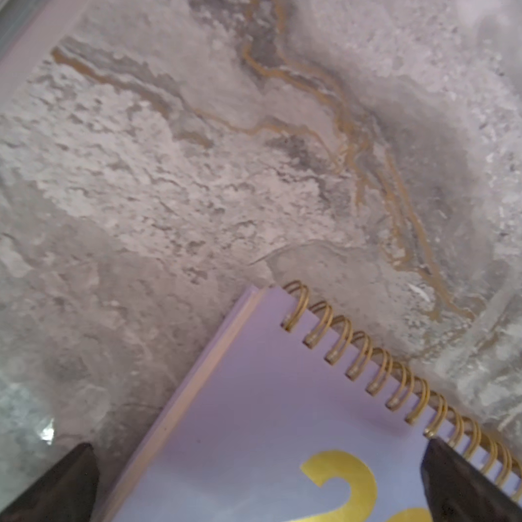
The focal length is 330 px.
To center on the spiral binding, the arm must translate right.
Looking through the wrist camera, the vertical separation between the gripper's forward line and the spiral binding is 0.3cm up.
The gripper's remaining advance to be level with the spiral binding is 2.2cm.
